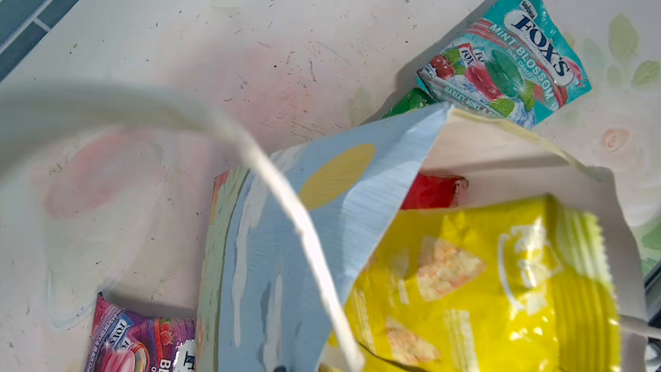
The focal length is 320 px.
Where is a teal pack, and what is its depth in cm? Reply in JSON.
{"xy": [509, 70], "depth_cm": 33.2}
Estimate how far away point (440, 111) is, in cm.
8.3
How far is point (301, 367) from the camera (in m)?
0.079
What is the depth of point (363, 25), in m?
0.390
